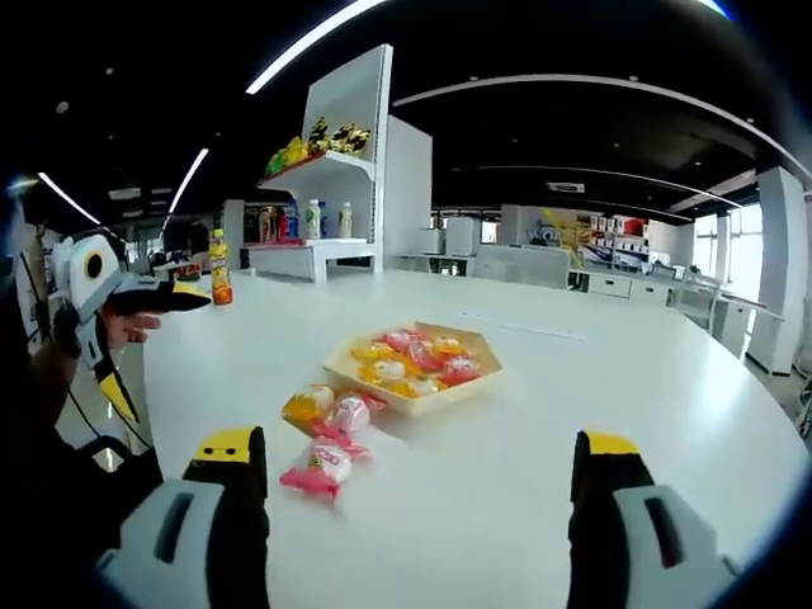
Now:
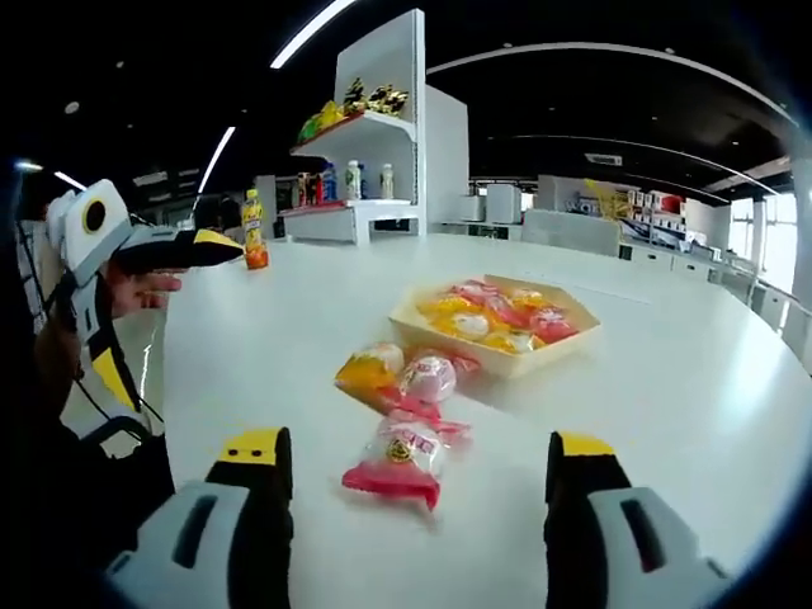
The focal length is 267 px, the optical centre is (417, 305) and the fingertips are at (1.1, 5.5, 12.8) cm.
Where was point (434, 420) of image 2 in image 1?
[345, 444]
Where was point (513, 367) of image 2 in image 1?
[411, 408]
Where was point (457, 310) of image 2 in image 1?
[380, 357]
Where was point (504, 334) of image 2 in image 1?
[411, 380]
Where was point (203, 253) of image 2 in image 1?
[179, 300]
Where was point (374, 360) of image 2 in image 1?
[308, 400]
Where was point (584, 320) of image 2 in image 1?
[489, 365]
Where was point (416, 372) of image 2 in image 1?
[338, 409]
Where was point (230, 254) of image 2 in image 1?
[201, 302]
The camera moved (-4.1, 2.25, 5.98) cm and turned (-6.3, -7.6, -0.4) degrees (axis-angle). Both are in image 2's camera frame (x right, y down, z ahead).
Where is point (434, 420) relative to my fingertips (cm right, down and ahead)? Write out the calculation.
Same point in image 1: (345, 444)
Lens distortion: too large to triangulate
Depth ≈ 14.2 cm
Right of the camera ≈ 0.9 cm
Down from the camera ≈ 6.5 cm
Offset = (right, down, depth) − fingertips = (0.9, 6.5, 14.2) − (1.1, 5.5, 12.8) = (-0.2, 1.0, 1.4) cm
Would closing now pinch that exact spot? maybe
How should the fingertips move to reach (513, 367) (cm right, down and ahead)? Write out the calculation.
Same point in image 1: (411, 408)
Lens distortion: too large to triangulate
Depth ≈ 17.2 cm
Right of the camera ≈ 6.5 cm
Down from the camera ≈ 4.2 cm
Offset = (right, down, depth) − fingertips = (6.5, 4.2, 17.2) − (1.1, 5.5, 12.8) = (5.4, -1.3, 4.4) cm
Would closing now pinch that exact spot? no
